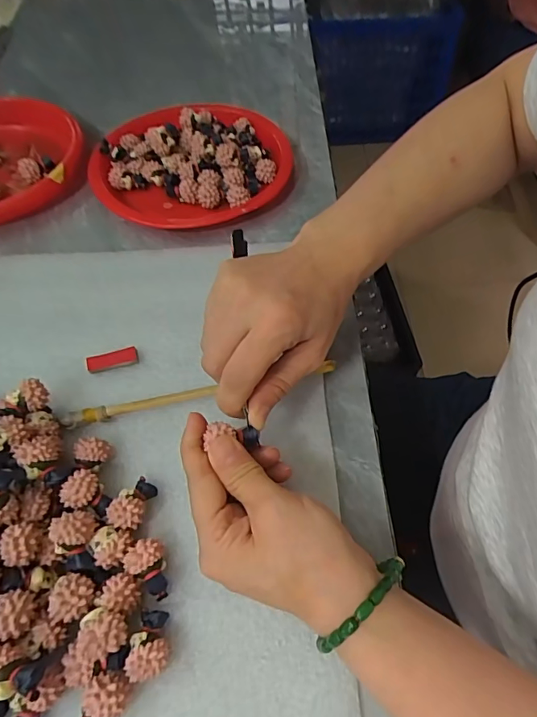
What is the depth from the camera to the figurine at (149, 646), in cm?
22.5
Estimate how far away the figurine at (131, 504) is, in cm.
25.9
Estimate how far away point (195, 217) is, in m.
0.401
